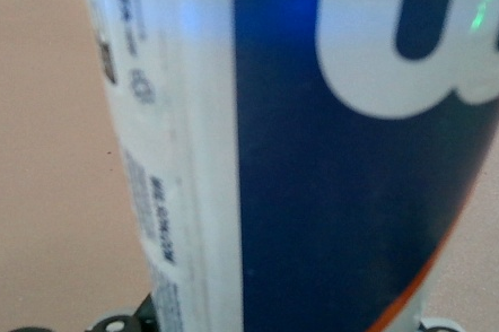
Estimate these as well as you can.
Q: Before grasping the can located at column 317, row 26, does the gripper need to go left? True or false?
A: False
